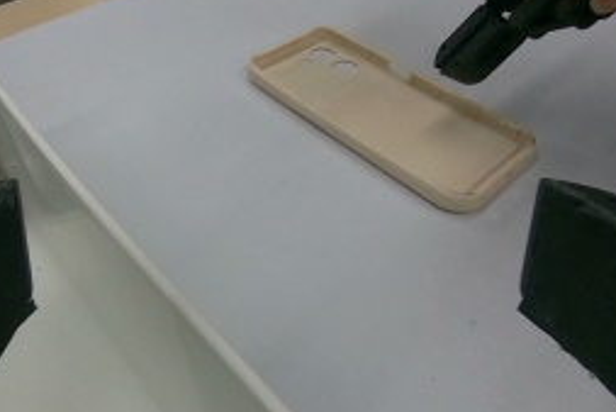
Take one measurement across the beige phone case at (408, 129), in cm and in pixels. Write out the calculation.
True span ≈ 17.3 cm
Edges: (263, 53), (509, 182)
Span in the image = √((509 − 263)² + (182 − 53)²) = 278 px
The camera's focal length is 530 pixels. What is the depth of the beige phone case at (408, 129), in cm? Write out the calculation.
Depth = focal length × true span ÷ span in the image = 530 × 17.3 ÷ 278 = 33.0 cm
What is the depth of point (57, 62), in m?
0.370
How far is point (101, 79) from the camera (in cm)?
35.5
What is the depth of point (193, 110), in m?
0.330
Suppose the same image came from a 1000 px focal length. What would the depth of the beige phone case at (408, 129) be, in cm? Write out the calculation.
Depth = focal length × true span ÷ span in the image = 1000 × 17.3 ÷ 278 = 62.2 cm
